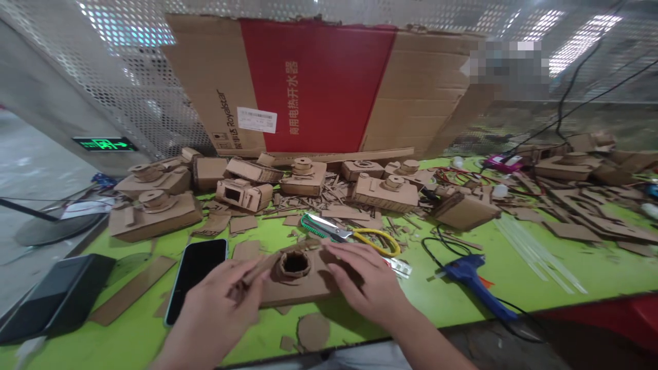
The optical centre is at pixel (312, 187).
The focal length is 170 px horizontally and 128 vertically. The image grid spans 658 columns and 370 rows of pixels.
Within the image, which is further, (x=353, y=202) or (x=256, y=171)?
(x=353, y=202)

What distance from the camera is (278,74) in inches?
14.39

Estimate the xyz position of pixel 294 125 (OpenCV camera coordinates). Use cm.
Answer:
(-5.1, -22.8, 46.1)

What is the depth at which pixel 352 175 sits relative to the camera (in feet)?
1.652

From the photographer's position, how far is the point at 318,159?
0.543 meters

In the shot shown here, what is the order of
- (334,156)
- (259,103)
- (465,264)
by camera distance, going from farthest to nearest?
(334,156), (259,103), (465,264)

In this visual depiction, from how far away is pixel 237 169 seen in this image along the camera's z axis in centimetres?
42.1

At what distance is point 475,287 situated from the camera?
29.6cm

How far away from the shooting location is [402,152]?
0.549m

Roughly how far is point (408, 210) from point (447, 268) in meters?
0.165

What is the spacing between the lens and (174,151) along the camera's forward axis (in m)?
0.539

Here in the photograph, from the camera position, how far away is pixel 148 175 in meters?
0.388

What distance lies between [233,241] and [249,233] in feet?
0.122

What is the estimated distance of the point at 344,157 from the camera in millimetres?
537

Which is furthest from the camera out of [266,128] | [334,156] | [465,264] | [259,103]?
[334,156]

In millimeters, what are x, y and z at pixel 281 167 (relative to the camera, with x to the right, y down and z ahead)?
(-110, -89, 573)

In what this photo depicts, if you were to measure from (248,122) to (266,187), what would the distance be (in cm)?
24.5

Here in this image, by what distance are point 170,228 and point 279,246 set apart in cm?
24.4

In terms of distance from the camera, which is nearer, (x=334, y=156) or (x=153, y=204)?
(x=153, y=204)

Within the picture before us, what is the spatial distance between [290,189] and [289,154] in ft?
0.558

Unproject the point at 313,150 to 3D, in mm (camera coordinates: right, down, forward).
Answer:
(2, -157, 535)

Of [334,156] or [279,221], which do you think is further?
[334,156]

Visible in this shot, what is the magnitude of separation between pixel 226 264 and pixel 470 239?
1.743 feet
